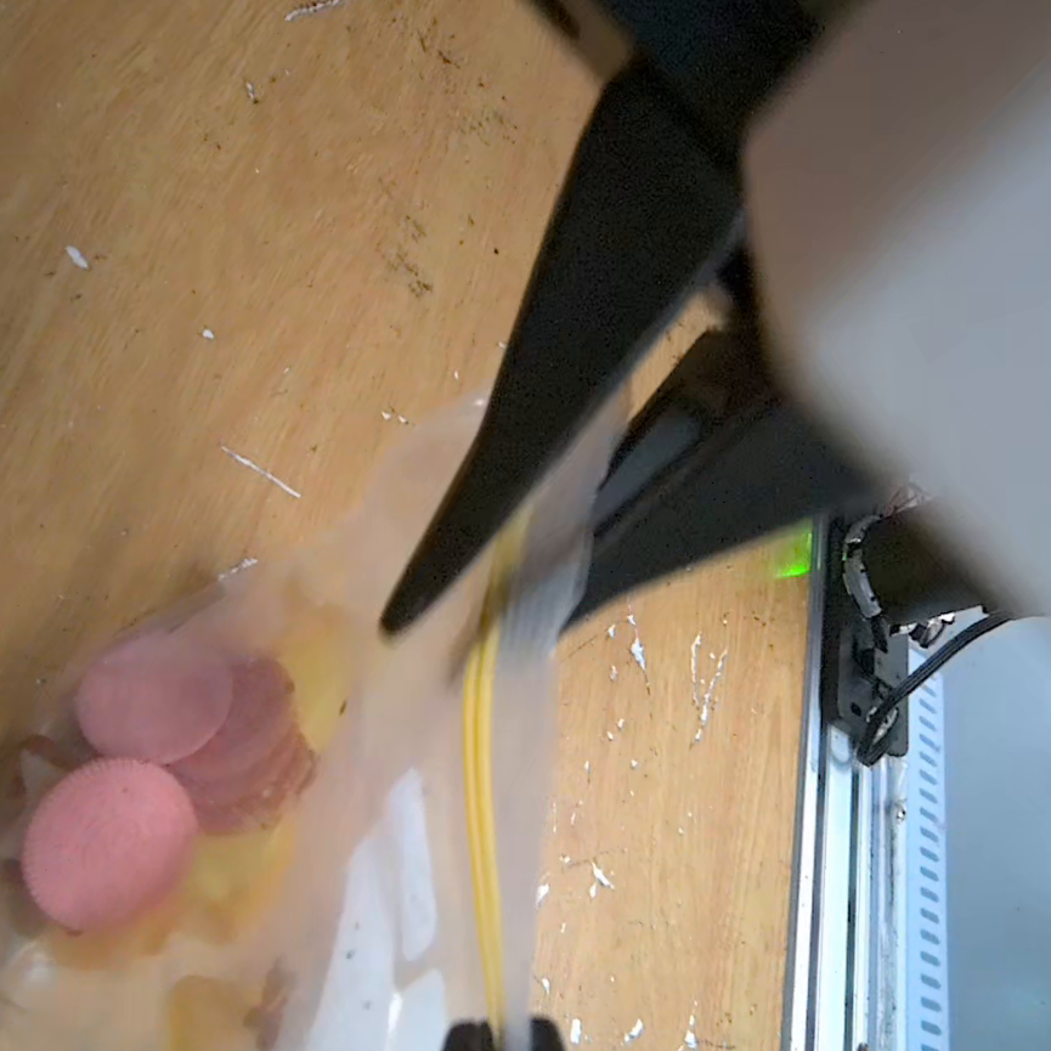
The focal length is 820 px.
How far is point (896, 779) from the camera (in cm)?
48.6
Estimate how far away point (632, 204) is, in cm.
9.9
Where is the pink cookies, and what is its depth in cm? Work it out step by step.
Pixel: (111, 840)
Edges: (56, 786), (158, 901)
Size in the image = sqrt((158 - 56)^2 + (901 - 786)^2) = 154 px
Real size ≈ 4.0 cm
Distance = focal length * real size / size in the image = 820 * 4.0 / 154 = 21.3 cm
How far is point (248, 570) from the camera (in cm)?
28.2
